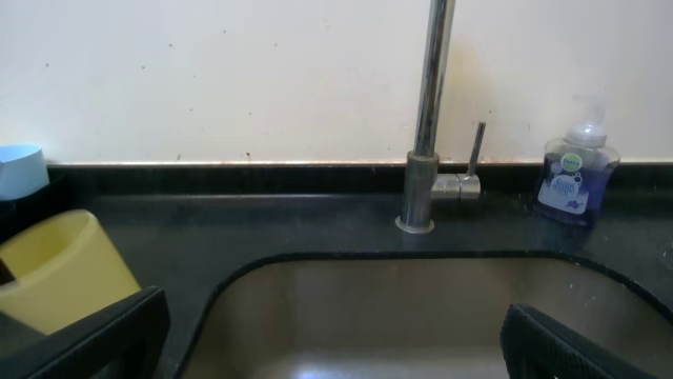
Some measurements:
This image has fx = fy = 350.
Determine if the end effector, advanced 6 inches along its pointing direction, would still be short of the soap bottle at pixel (580, 161). True or false?
true
Quick one: lateral offset from the jaws to the faucet at pixel (428, 185)?
right by 4.0 inches
How much reach is still needed along the approach axis to get level with the faucet at pixel (428, 185)?
11.4 inches
Find the left/right offset of the soap bottle at pixel (580, 161) relative to the tips of the gripper.
right by 11.6 inches
